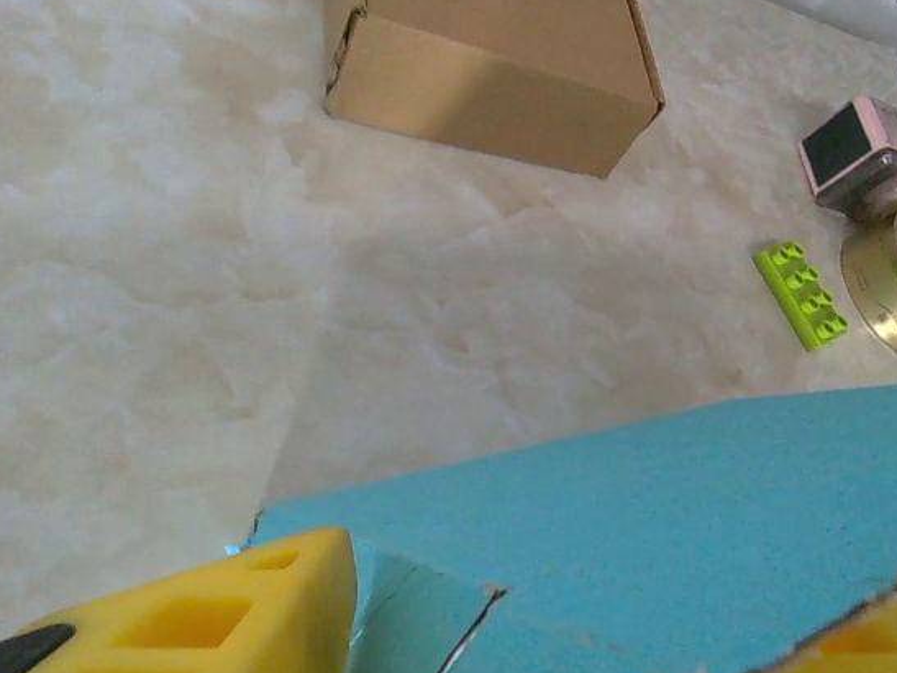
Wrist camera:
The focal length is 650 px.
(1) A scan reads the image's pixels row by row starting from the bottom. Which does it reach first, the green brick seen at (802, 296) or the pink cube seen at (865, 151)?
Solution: the green brick
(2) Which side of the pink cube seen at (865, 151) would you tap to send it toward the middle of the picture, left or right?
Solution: right
